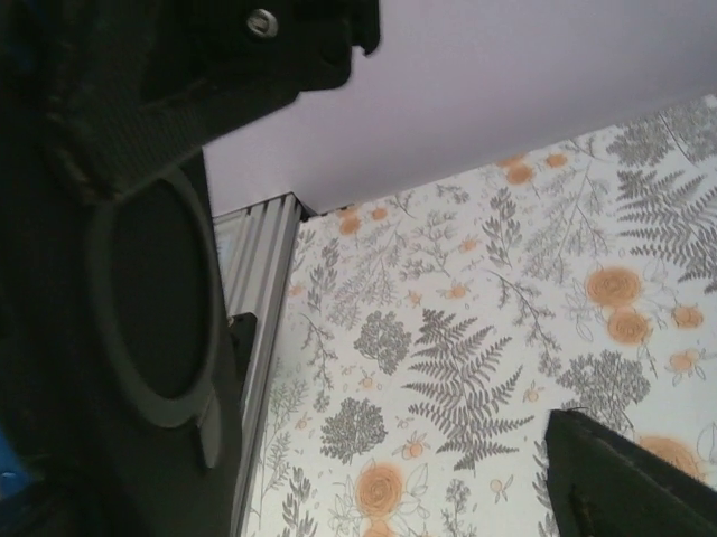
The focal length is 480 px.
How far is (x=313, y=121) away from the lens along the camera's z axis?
60.7 centimetres

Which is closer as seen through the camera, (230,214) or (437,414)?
(437,414)

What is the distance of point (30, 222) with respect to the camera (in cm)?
5.8

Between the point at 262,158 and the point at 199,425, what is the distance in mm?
597

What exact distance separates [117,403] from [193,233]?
45 mm

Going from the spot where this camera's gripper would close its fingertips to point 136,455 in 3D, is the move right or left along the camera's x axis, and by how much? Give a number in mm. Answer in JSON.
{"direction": "left", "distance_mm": 35}

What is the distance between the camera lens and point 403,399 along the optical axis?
41.6cm

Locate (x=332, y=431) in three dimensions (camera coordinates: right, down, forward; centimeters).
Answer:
(-2.4, 14.5, 42.7)

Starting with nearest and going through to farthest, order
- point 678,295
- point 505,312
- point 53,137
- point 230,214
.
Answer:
1. point 53,137
2. point 678,295
3. point 505,312
4. point 230,214

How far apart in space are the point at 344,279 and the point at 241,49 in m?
0.434

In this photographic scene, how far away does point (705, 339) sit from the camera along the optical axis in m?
0.345

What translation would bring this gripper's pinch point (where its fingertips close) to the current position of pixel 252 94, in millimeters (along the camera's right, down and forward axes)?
(-22, -73, 9)

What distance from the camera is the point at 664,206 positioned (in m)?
0.427

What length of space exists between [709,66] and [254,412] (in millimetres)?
601

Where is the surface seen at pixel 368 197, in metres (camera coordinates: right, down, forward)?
(0.013, -0.102, 0.692)

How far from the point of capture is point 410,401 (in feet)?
1.356

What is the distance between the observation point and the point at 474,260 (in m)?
0.480

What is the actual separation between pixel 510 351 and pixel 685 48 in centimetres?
38.6

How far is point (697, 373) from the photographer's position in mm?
334

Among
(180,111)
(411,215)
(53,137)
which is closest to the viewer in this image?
(53,137)

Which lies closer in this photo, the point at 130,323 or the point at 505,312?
the point at 130,323

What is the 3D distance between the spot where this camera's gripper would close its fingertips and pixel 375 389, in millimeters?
348

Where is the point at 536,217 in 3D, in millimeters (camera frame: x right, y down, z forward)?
(176, -50, 481)

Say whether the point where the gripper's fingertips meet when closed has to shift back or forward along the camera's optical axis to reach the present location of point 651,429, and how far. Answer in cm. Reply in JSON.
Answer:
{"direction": "forward", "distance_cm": 22.9}

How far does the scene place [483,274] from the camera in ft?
1.523

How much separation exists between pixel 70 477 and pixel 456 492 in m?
0.331

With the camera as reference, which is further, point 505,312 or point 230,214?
point 230,214
